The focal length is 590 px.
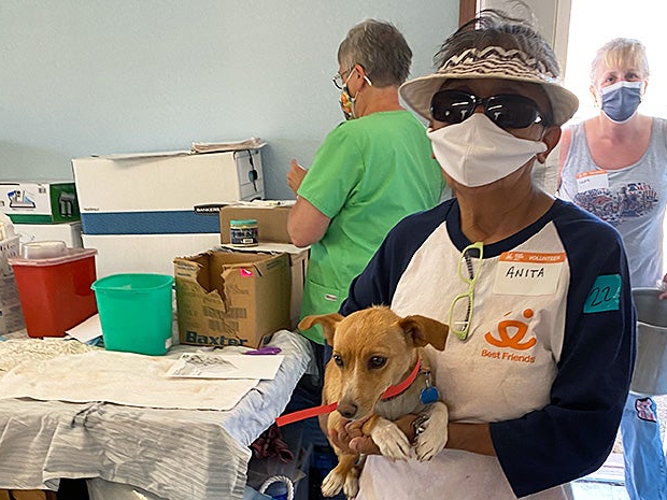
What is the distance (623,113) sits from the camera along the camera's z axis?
1910 mm

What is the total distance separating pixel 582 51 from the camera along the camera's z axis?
2.07 metres

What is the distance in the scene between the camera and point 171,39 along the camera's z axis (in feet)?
7.77

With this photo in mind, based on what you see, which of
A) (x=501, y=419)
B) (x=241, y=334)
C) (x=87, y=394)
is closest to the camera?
(x=501, y=419)

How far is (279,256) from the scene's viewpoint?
179cm

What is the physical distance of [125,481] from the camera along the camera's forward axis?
1.33 metres

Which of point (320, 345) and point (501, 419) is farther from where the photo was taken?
point (320, 345)

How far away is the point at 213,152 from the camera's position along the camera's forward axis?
2.12 meters

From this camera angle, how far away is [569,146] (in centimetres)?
201

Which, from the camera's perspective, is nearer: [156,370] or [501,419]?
[501,419]

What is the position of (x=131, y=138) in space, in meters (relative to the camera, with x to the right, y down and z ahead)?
(-0.86, -0.48, 2.49)

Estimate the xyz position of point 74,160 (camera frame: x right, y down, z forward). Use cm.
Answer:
(-95, -33, 216)

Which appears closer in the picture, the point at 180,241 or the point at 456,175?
the point at 456,175

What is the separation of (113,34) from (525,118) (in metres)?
2.06

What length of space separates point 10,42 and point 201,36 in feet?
2.79

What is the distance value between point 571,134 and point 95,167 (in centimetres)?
169

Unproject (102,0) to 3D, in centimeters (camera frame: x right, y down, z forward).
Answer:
(-94, -101, 238)

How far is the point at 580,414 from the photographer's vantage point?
756 mm

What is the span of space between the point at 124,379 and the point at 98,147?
4.64 feet

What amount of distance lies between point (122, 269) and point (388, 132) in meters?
1.18

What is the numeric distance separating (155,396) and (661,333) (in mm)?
1395

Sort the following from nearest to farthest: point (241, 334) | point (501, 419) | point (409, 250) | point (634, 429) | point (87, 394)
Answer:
1. point (501, 419)
2. point (409, 250)
3. point (87, 394)
4. point (241, 334)
5. point (634, 429)

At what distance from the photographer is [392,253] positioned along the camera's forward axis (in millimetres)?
998
